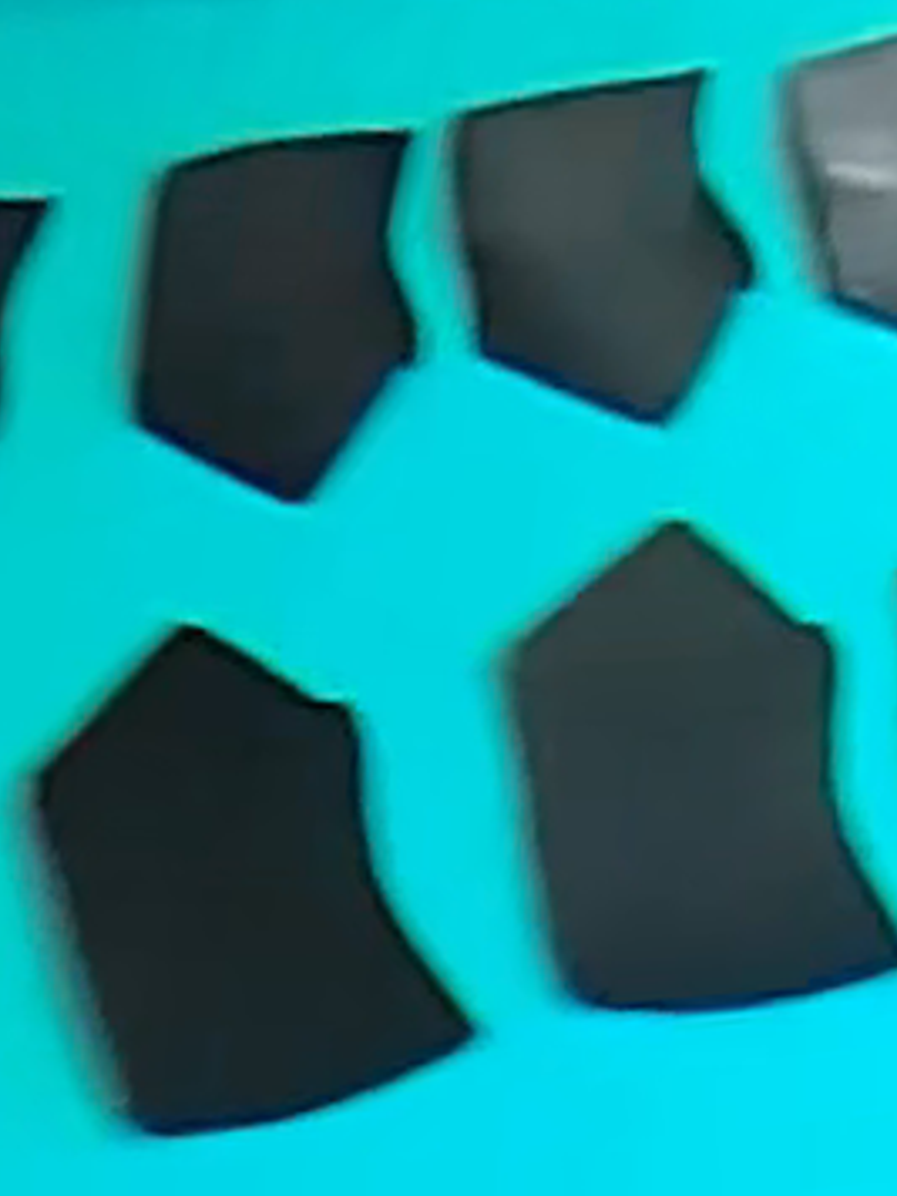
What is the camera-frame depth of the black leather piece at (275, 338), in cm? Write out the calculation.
Opposite edges: (289, 140), (289, 500)
Actual size across the line of sight ≈ 8.9 cm
Size in the image = 500 − 140 = 360 px
Focal length ≈ 2650 px
Depth = focal length × actual size / size in the image = 2650 × 8.9 / 360 = 65.5 cm
